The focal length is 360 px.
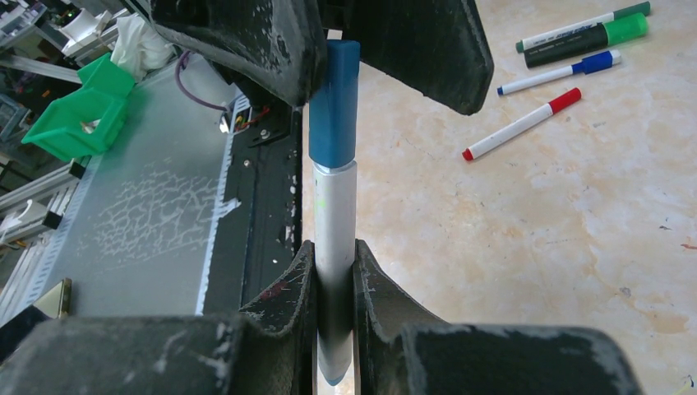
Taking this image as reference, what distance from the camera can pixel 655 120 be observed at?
300 millimetres

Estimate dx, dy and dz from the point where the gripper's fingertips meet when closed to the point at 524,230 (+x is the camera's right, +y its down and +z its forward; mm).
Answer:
(154, 5, 152)

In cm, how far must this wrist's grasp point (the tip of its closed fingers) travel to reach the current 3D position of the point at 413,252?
19.8

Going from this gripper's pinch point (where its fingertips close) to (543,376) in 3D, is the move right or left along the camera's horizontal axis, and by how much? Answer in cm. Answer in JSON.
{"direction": "right", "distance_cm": 2.1}

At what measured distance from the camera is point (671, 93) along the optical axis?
30.6 cm

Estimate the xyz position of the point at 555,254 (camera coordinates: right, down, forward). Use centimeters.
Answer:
(16.4, 4.3, 28.0)

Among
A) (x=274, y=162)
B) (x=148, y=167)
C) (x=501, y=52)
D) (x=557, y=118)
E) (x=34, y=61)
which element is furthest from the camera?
(x=34, y=61)

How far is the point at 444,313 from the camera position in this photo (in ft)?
0.963

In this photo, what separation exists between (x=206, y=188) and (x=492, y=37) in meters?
0.433

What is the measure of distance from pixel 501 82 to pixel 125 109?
0.761 meters

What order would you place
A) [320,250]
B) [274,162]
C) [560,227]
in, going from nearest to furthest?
[320,250], [560,227], [274,162]

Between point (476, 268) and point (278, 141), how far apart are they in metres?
0.325

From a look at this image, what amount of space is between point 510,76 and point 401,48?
1.147 feet

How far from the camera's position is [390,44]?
10.3cm

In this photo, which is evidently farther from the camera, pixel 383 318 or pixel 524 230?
pixel 524 230

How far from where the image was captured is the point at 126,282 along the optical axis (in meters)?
0.483

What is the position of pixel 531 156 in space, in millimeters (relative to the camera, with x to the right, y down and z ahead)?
(172, -41, 332)

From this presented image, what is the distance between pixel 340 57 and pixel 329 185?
0.033 meters

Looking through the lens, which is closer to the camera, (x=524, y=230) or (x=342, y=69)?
(x=342, y=69)

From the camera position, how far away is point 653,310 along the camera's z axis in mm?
237

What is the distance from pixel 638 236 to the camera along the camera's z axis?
0.262m

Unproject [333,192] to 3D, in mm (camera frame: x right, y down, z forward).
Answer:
(-4, -2, 97)

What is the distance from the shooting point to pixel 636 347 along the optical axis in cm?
23.1

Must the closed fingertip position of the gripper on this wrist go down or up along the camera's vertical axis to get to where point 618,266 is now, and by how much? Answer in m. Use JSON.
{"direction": "down", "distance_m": 0.028}

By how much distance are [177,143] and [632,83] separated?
2.094 feet

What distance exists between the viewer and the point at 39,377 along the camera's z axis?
0.031 metres

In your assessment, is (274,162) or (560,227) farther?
(274,162)
